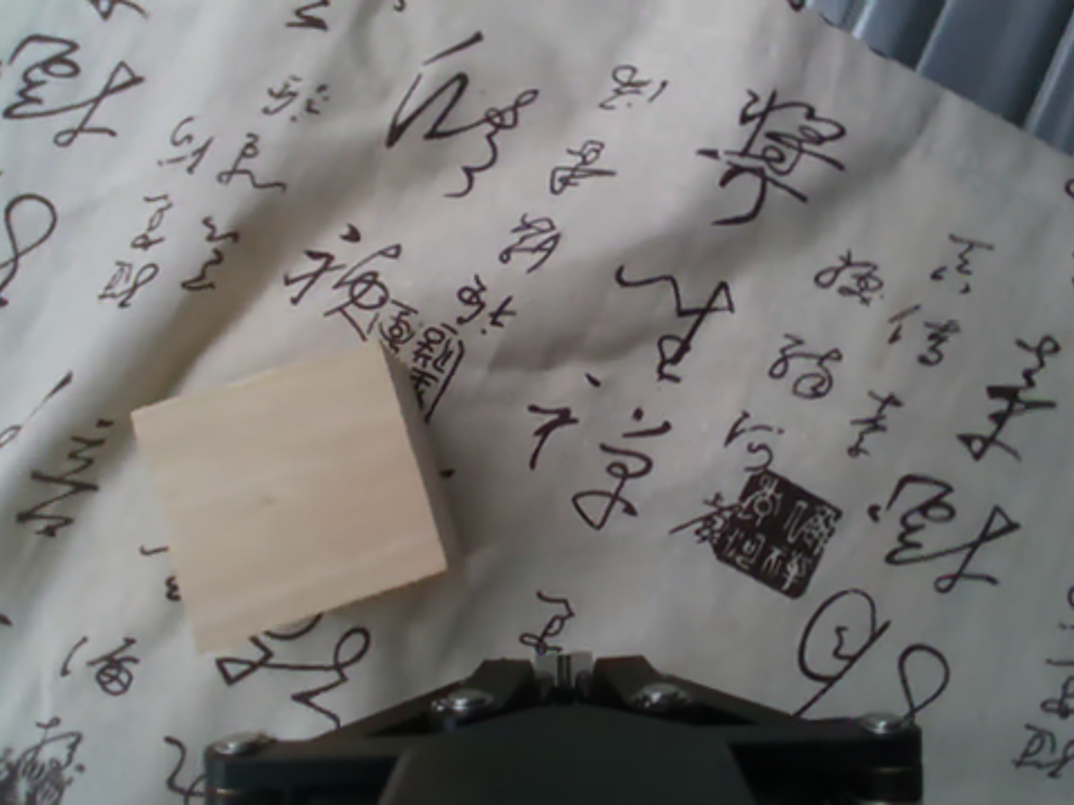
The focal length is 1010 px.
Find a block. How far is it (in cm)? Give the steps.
Pixel: (285, 455)
Edge pixels: (263, 373), (331, 610)
Size in the image = sqrt((331 - 263)^2 + (610 - 373)^2) = 247 px
Physical size: about 5.8 cm
Distance from the camera = focal length * physical size / size in the image = 1010 * 5.8 / 247 = 23.7 cm
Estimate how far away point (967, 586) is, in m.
0.297
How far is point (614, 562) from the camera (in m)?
0.292
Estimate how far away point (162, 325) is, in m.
0.289
